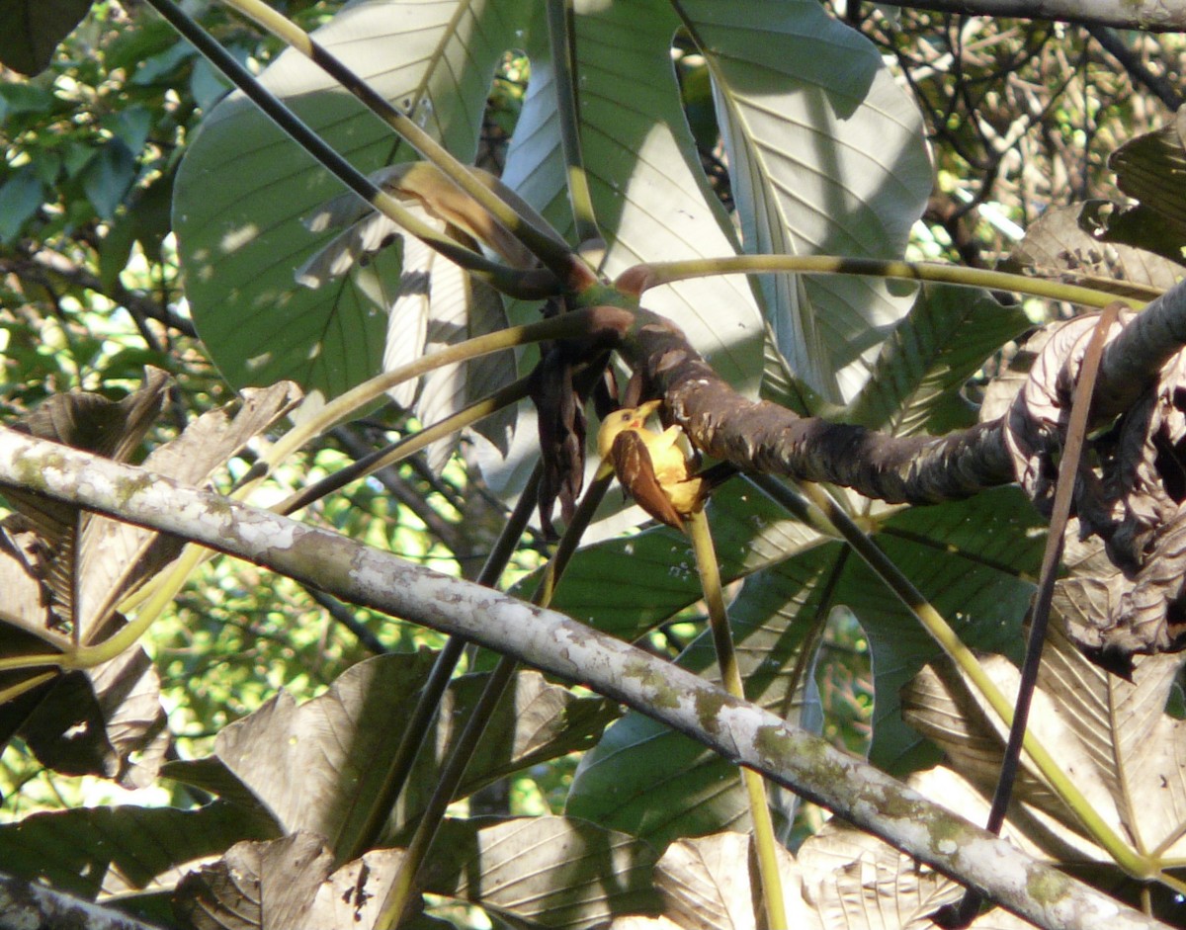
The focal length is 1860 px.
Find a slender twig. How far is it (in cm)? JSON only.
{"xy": [1044, 584], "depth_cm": 136.5}
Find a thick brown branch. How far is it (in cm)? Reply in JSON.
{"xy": [811, 437], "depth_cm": 155.4}
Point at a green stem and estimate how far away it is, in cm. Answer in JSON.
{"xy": [868, 270], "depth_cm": 186.0}
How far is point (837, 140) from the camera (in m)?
2.407
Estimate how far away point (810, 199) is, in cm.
243.0
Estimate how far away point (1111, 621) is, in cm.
140.0
